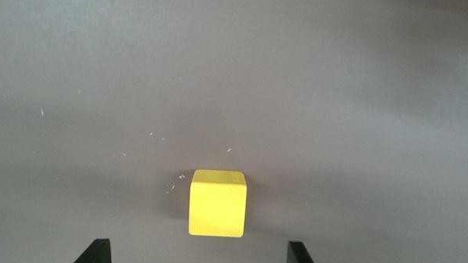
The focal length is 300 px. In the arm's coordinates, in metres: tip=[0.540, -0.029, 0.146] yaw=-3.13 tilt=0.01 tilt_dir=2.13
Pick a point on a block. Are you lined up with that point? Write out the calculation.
Block: pixel (218, 202)
Where the gripper would land: (207, 195)
Offset right in the picture ≈ 0.010 m
Offset up in the picture ≈ -0.006 m
Picture right, in the arm's axes = (cos(yaw), sin(yaw)) = (cos(-3.13), sin(-3.13)) = (-1.000, -0.012)
Picture up, in the arm's axes = (-sin(yaw), cos(yaw)) = (0.012, -1.000)
Move = offset right * picture right + offset up * picture up = 0.010 * (-1.000, -0.012) + (-0.006) * (0.012, -1.000) = (-0.010, 0.006) m
Goal = tip + move = (0.540, -0.029) + (-0.010, 0.006) = (0.530, -0.023) m
Length of the move = sqrt((-0.010)^2 + 0.006^2) = 0.012 m
Lined up (within 0.02 m)? 0.012 < 0.02, so yes
